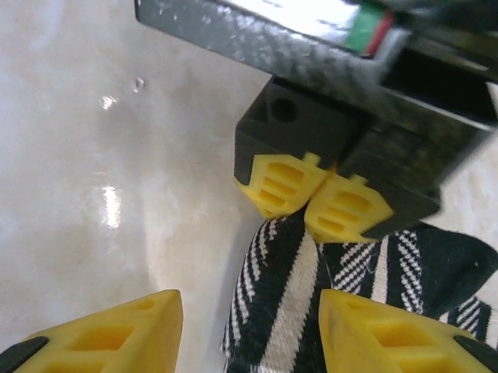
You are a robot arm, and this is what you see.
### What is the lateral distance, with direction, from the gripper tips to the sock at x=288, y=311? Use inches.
It comes to 0.5in right.

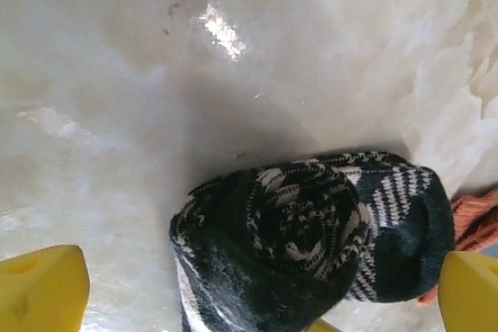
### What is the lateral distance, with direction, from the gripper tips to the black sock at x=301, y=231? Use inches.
It comes to 0.4in right.

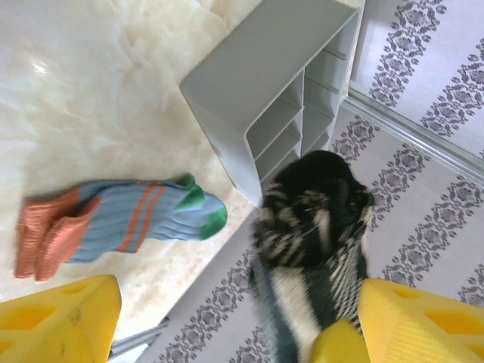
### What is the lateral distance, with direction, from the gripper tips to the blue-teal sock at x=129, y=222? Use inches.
It comes to 4.5in left.

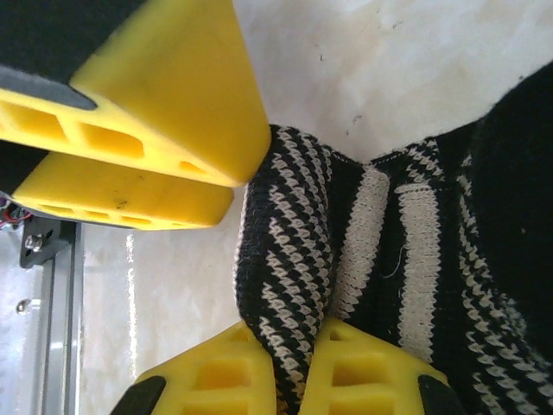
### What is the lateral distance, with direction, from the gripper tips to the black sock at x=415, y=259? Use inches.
It comes to 1.4in right.

